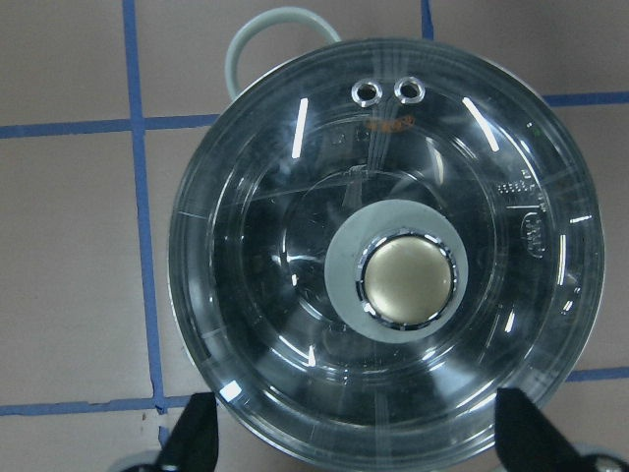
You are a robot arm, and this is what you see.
distance from camera to the surface at <126, 373>?
a) 221 mm
b) 393 mm
b)
I'd like the distance from the camera to the surface at <206, 101>.
a) 378 mm
b) 196 mm
a)
What's the 3D distance the surface at <217, 219> to the surface at <126, 373>?
a) 210 mm
b) 121 mm
a)
